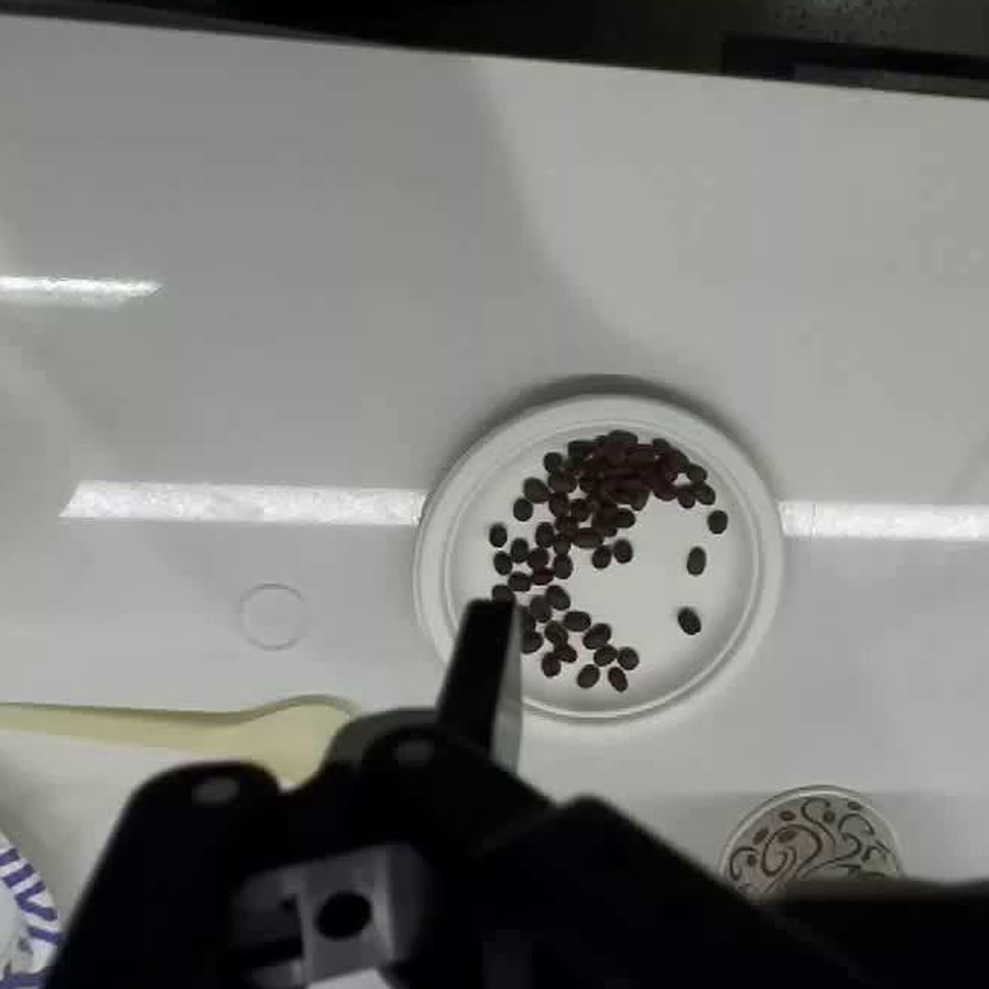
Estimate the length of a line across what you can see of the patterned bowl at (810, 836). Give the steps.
Actual size ≈ 7.4 cm
Opposite edges: (725, 851), (887, 827)
Size in pixels = √((887 − 725)² + (851 − 827)²) = 164 px
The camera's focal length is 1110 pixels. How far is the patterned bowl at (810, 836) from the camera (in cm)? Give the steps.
Depth = focal length × actual size ÷ size in pixels = 1110 × 7.4 ÷ 164 = 50.1 cm
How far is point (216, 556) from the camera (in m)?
0.443
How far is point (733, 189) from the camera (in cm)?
42.4
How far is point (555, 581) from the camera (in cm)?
46.3
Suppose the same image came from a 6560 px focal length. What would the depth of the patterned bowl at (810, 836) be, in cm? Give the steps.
Depth = focal length × actual size ÷ size in pixels = 6560 × 7.4 ÷ 164 = 296.0 cm
